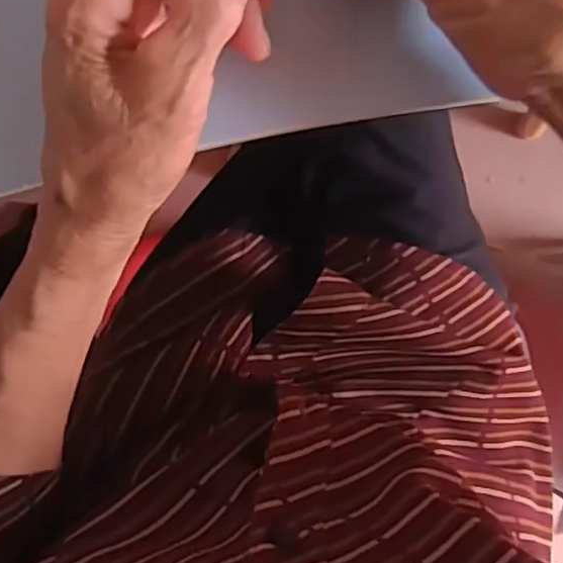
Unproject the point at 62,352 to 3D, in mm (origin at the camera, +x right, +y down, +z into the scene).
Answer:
(-87, 27, 257)

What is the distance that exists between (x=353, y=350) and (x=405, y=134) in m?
0.141

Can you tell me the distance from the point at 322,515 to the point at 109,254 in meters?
0.152

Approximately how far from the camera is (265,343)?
15.65 inches

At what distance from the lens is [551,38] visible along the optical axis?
19.6 cm

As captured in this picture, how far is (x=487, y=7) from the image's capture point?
196 millimetres

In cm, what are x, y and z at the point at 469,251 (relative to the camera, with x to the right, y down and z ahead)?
(13.1, -2.3, 44.8)

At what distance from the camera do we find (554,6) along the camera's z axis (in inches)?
7.49

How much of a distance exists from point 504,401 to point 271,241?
181mm

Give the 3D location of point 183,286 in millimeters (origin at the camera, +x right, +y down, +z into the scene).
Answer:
(-64, 2, 419)

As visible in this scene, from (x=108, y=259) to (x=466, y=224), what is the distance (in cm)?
29.3

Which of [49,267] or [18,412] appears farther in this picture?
[18,412]

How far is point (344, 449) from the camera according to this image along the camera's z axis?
1.074 feet

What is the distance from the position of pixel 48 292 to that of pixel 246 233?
8.25 inches

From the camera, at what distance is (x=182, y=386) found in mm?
378

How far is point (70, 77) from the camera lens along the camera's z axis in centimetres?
19.6

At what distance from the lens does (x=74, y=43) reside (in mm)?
195

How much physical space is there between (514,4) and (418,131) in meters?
0.224

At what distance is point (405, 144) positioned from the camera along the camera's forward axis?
1.343 feet
